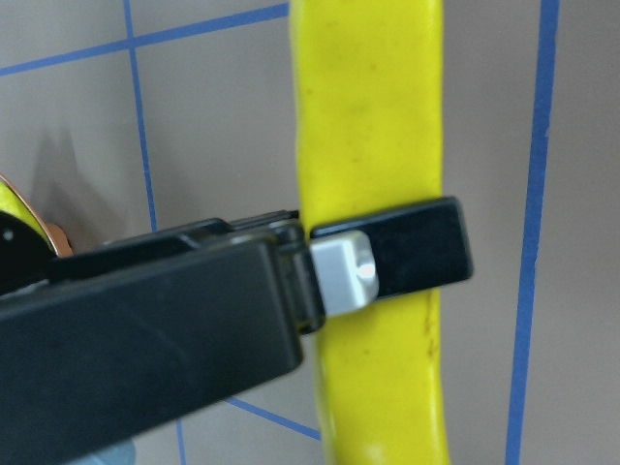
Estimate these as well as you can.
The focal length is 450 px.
Q: Determine whether the spot at pixel column 94, row 121 is positioned at a distance of less than 100 cm from the camera. (Y/N)
A: Y
Q: How far is the spot at pixel column 363, row 219 from where the picture was taken (cm)?
A: 10.5 cm
Q: dist the spot at pixel column 107, row 340 to the spot at pixel column 64, row 92 (cm)?
A: 59.8 cm
Q: Measure how much further back the spot at pixel column 538, row 132 is relative to the spot at pixel column 107, row 340. [cm]
A: 21.0 cm
Q: I need the actual distance from the spot at pixel column 279, row 17 to the spot at pixel column 94, row 121, not the on-screen one. [cm]
A: 29.9 cm
Q: What's the camera's distance to the spot at pixel column 279, row 17 (cm)?
A: 37.0 cm
Q: From the camera's point of view, which is nearer: the spot at pixel column 576, row 134 or the spot at pixel column 64, row 92?
A: The spot at pixel column 576, row 134
